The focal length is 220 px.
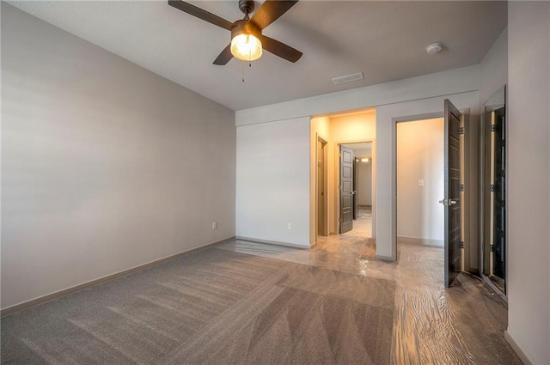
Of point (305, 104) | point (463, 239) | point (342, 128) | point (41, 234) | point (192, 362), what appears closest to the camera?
point (192, 362)

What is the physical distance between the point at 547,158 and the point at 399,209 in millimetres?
3421

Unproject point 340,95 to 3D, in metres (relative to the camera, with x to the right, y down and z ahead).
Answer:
(1.14, -1.51, 3.76)

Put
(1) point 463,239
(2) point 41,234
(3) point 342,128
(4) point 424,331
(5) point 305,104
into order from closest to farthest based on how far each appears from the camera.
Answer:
(4) point 424,331 < (2) point 41,234 < (1) point 463,239 < (5) point 305,104 < (3) point 342,128

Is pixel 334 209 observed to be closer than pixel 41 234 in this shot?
No

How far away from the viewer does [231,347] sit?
161cm

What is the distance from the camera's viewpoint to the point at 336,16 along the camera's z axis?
207cm

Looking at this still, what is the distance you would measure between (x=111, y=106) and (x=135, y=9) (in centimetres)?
121

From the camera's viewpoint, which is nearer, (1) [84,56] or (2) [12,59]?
(2) [12,59]

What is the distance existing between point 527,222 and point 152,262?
13.1 feet

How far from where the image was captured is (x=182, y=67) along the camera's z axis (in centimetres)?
302

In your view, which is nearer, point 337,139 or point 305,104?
point 305,104

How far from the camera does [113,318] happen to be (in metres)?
1.97

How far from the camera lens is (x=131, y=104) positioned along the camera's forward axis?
2.92m

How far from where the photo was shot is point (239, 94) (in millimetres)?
3916

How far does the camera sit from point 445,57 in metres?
2.71

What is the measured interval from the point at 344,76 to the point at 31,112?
368 centimetres

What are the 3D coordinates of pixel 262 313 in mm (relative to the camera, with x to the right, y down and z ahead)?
(-116, 1221, 2012)

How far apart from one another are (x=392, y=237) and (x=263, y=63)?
3188 millimetres

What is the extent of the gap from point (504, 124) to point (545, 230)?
1.81 metres

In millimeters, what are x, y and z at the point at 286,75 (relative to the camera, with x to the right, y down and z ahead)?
(171, -1587, 3201)

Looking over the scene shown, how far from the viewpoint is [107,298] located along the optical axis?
2.29m

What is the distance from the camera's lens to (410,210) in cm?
437
